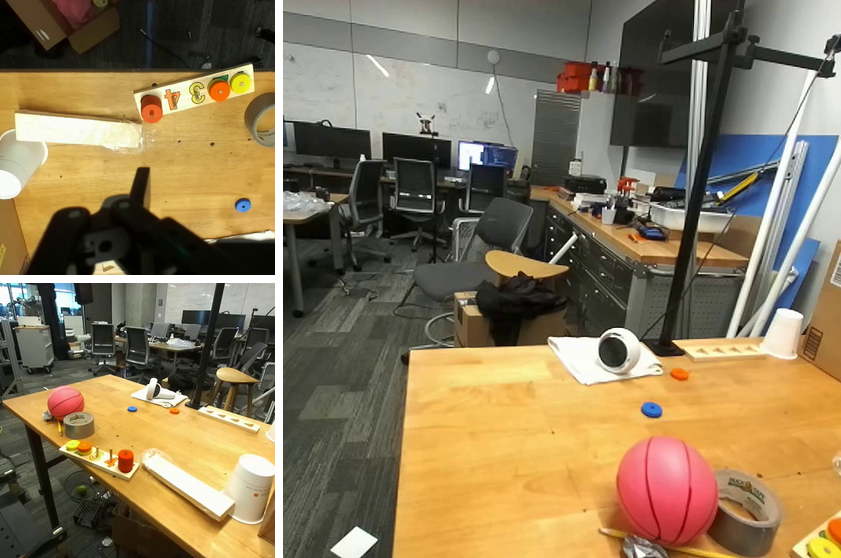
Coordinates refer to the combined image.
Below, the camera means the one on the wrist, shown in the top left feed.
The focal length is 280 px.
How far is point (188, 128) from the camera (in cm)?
55.7
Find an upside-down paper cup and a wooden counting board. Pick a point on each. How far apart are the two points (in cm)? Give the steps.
Upside-down paper cup: at (19, 156), depth ≈ 47.1 cm
Wooden counting board: at (185, 95), depth ≈ 50.7 cm
Offset across the image ≈ 30.0 cm
Depth offset = 50.7 - 47.1 = 3.6 cm
Total distance = √(offset across the image² + depth offset²) = √(30.0² + 3.6²) = 30.2 cm
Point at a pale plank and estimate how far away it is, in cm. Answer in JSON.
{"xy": [68, 126], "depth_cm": 49.4}
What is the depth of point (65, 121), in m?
0.487
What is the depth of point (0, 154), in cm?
46.2
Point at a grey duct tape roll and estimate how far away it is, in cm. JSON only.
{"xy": [271, 118], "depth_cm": 56.2}
